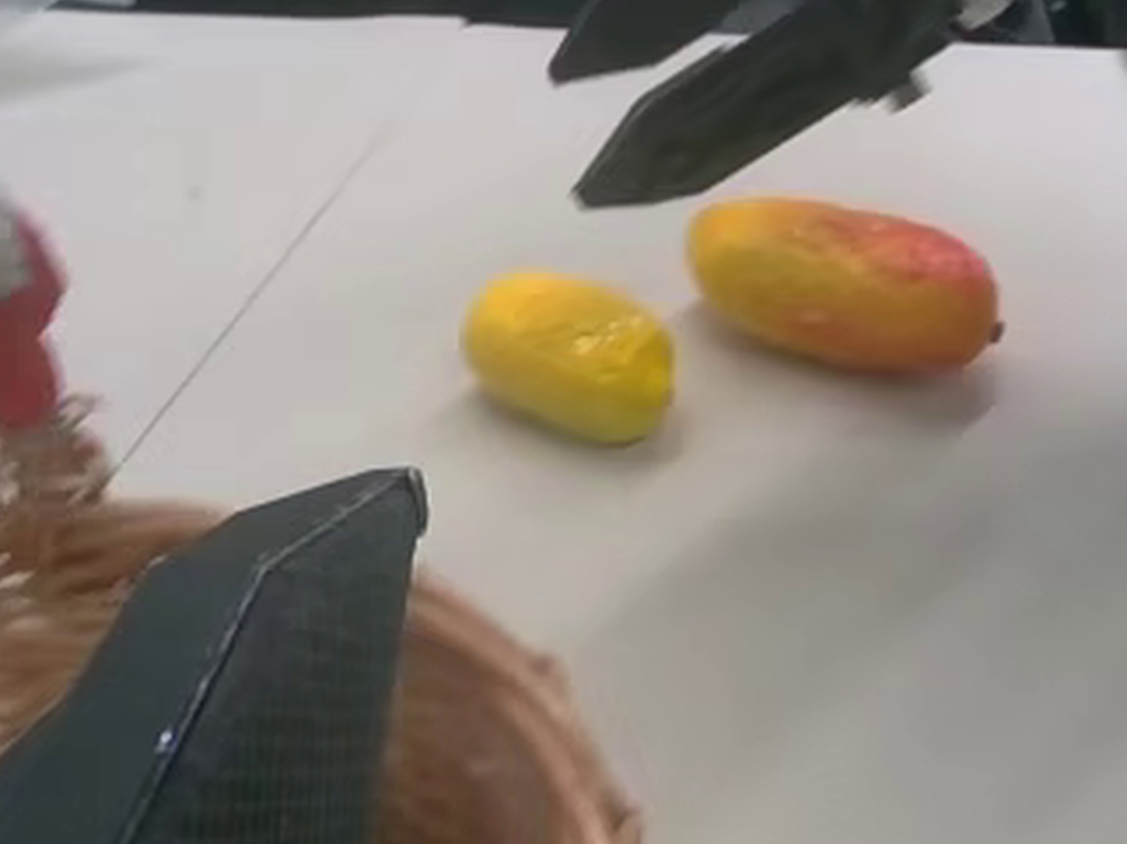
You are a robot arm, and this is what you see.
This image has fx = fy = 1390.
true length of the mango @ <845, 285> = 10.8 centimeters
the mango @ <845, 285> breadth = 5.2 centimeters
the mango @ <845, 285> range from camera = 45.0 centimeters
